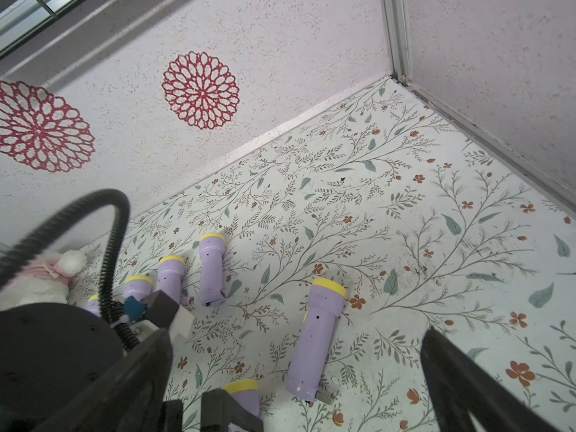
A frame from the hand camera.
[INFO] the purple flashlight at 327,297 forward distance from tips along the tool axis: 0.165 meters
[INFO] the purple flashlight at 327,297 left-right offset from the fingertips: Right by 0.034 meters
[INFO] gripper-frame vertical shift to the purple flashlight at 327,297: Down by 0.148 meters
